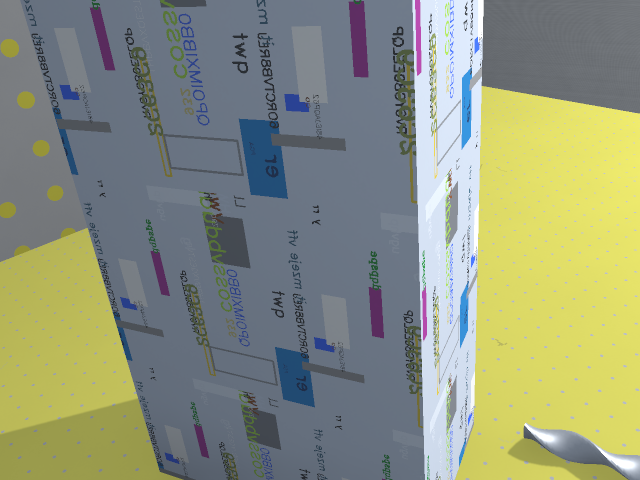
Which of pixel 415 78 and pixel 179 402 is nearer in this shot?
pixel 415 78

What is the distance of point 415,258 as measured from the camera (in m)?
0.14

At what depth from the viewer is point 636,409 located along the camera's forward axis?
23.9 centimetres

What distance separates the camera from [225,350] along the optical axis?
7.35 inches

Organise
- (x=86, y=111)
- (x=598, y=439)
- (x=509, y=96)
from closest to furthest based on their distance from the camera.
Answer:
1. (x=86, y=111)
2. (x=598, y=439)
3. (x=509, y=96)

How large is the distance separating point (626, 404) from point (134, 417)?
0.19m

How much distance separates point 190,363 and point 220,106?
3.30 inches

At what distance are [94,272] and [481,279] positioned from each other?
20.7cm

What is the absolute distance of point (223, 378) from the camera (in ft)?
0.63

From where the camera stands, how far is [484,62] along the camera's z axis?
2773 millimetres

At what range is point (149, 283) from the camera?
187 millimetres

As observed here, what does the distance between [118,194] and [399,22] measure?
0.297 ft

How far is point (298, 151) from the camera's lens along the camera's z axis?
0.14 metres

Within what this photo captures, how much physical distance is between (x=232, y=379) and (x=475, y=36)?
0.12m

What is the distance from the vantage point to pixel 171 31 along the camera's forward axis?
0.471 feet

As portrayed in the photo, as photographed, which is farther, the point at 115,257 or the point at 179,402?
the point at 179,402

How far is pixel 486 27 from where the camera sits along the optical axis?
8.865 feet

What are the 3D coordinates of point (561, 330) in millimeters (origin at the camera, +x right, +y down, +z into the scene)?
(103, 39, 282)

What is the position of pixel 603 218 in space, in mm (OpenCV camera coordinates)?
(156, -12, 364)

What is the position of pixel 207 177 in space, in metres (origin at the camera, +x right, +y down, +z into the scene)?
(-0.027, -0.015, 0.159)

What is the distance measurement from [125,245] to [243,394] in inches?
2.15

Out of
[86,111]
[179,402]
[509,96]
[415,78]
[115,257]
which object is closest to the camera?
[415,78]
